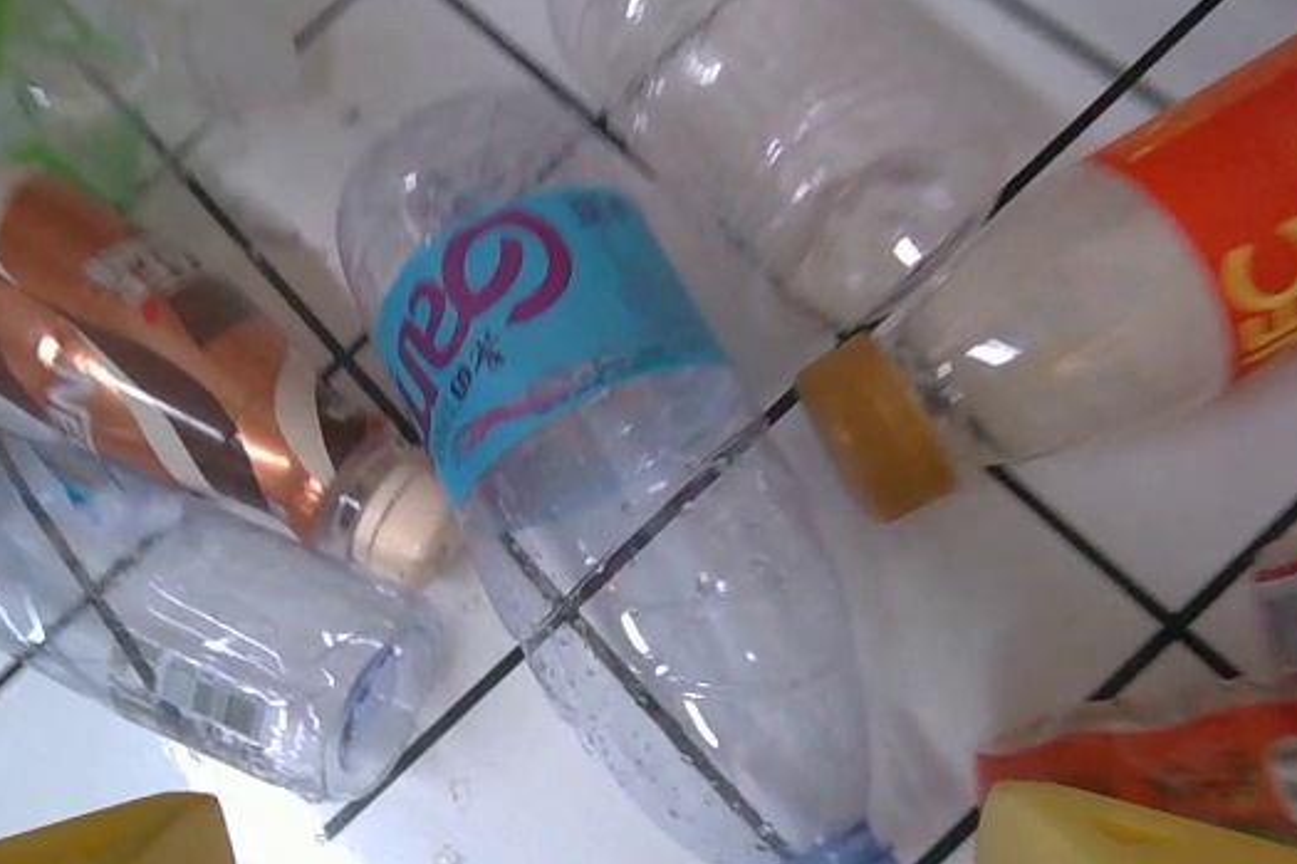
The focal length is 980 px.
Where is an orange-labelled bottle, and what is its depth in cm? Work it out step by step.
Location: (1102, 298)
Edges: (1070, 167), (1202, 402)
Apparent size = sqrt((1202 - 1070)^2 + (402 - 167)^2) = 270 px
Physical size ≈ 5.6 cm
Depth = focal length * physical size / apparent size = 980 * 5.6 / 270 = 20.3 cm
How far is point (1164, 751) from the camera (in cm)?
16.1
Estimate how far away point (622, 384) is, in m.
0.19
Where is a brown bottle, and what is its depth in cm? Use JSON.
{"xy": [112, 347], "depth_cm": 23.5}
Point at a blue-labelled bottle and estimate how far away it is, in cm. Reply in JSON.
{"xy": [582, 496], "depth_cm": 19.1}
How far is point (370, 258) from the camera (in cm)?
21.5
